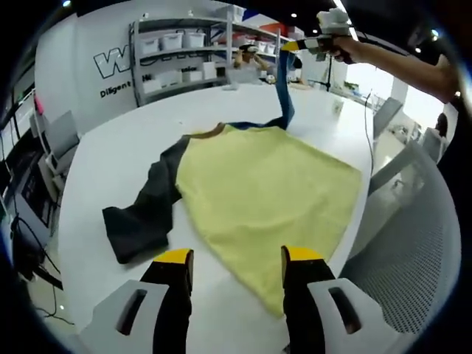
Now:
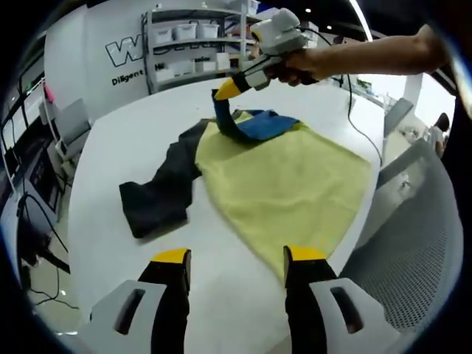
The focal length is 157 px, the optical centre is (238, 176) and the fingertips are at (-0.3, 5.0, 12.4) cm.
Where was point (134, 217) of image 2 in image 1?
[118, 243]
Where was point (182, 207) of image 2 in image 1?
[163, 232]
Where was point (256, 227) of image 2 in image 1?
[239, 253]
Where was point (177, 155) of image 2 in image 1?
[158, 176]
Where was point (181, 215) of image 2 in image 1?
[162, 241]
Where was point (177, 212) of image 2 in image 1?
[158, 238]
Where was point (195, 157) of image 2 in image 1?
[176, 178]
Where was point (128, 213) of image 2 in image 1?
[112, 238]
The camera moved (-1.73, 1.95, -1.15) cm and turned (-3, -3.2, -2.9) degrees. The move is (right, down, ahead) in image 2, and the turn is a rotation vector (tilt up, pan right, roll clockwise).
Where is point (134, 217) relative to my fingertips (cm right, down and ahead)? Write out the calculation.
In image 1: (118, 243)
Lens distortion: too large to triangulate
Depth ≈ 18.6 cm
Right of the camera ≈ -15.2 cm
Down from the camera ≈ 6.0 cm
From the fingertips = (right, down, depth) − fingertips = (-15.2, 6.0, 18.6) − (-0.3, 5.0, 12.4) = (-14.9, 1.0, 6.2) cm
Is that point where the fingertips would close? no
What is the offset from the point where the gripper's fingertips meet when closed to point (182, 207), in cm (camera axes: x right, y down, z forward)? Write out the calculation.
In image 1: (163, 232)
Lens distortion: too large to triangulate
Depth ≈ 21.6 cm
Right of the camera ≈ -8.2 cm
Down from the camera ≈ 4.4 cm
From the fingertips = (right, down, depth) − fingertips = (-8.2, 4.4, 21.6) − (-0.3, 5.0, 12.4) = (-7.9, -0.6, 9.2) cm
Is that point where the fingertips would close? no
